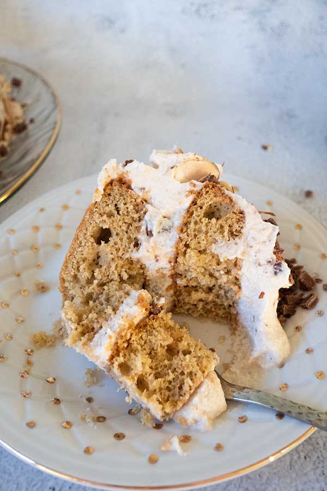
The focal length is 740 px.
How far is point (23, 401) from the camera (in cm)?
29.5
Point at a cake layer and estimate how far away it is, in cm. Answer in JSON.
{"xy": [151, 357], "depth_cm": 29.1}
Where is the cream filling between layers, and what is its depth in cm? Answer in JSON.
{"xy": [259, 283], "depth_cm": 30.3}
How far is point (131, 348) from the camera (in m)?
0.292
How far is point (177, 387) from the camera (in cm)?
28.5
